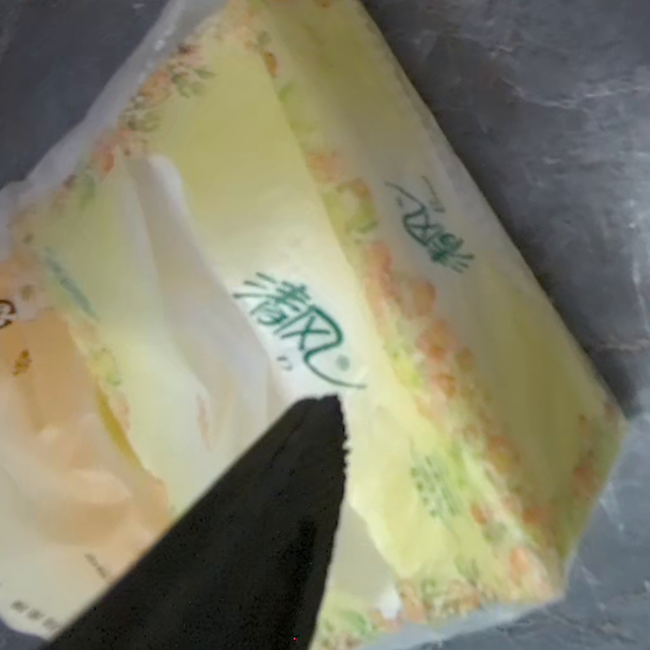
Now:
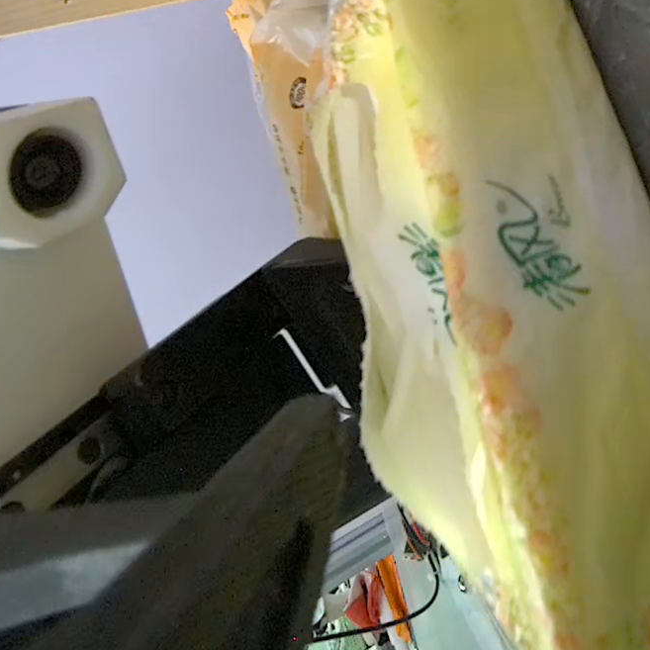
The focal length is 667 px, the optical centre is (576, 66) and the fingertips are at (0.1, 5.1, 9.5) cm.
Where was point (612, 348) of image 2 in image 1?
[499, 296]
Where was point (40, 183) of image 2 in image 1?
out of view
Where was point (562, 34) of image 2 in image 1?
[395, 69]
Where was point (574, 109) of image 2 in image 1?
[422, 125]
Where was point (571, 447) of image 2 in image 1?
[496, 373]
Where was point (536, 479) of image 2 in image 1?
[482, 400]
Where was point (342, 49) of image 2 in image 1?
[145, 118]
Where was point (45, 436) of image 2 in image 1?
out of view
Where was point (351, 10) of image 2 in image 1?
[168, 71]
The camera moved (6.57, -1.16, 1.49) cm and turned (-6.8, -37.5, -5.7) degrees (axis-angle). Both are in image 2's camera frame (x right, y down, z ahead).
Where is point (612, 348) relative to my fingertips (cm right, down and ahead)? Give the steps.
Same point in image 1: (499, 296)
Lens distortion: small
Corrected for the turn = (499, 296) rotated by (6.8, 37.5, 5.7) degrees = (946, 248)
Shift in x = 946 − 612 = 334 px
Pixels from centre = 946 − 576 = 370 px
Depth = (focal length × move right − pixels from centre × move ahead) ÷ shift = (667 × 6.57 − 370 × 1.49) ÷ 334 = (4382.19 − 551.3) ÷ 334 = 3830.89 ÷ 334 = 11.5 cm
Right of the camera ≈ 0.6 cm
Down from the camera ≈ 4.5 cm
Offset = (right, down, depth) − fingertips = (0.6, 4.5, 11.5) − (0.1, 5.1, 9.5) = (0.5, -0.6, 2.0) cm
Would closing now pinch that exact spot? no
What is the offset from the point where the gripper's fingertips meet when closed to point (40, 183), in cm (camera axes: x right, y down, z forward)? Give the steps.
Same point in image 1: out of view, so can't triangulate
Depth by eye ≈ 16.6 cm
Right of the camera ≈ -13.4 cm
Down from the camera ≈ 2.7 cm
Offset = (right, down, depth) − fingertips = (-13.4, 2.7, 16.6) − (0.1, 5.1, 9.5) = (-13.5, -2.4, 7.1) cm
Would closing now pinch that exact spot? no
